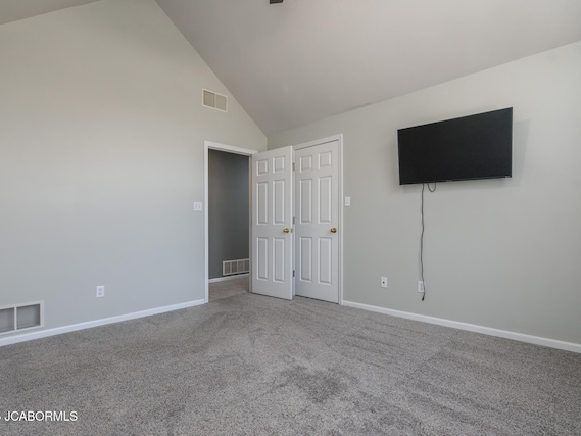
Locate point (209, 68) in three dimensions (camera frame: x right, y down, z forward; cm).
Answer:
(-106, -197, 408)

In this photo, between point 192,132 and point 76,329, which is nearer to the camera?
point 76,329

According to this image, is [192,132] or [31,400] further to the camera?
[192,132]

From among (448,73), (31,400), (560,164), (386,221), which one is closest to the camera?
(31,400)

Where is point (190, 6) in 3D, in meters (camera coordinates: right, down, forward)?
(-1.10, -2.33, 3.42)

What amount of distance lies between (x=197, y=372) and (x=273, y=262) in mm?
2233

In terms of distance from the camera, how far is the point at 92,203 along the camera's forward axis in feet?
10.2

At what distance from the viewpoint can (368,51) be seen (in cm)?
303

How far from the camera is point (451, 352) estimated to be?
7.95ft

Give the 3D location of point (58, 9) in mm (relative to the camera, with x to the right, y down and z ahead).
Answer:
(-2182, -1962, 2912)

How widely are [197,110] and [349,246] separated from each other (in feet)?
8.46

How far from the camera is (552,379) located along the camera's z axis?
2002 mm

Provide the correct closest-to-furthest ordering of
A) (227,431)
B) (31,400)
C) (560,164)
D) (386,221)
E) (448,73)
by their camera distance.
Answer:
1. (227,431)
2. (31,400)
3. (560,164)
4. (448,73)
5. (386,221)

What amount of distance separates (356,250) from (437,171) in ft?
4.21

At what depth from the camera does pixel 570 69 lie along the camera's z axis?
2.39 m

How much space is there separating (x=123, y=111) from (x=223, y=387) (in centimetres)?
294

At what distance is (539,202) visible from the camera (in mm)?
2522

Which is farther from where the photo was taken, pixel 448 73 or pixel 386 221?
pixel 386 221

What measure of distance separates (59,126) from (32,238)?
3.51 ft

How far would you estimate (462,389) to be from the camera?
6.20ft

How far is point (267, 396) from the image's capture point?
182 centimetres

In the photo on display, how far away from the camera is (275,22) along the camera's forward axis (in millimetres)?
3164

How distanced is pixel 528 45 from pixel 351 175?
193 cm
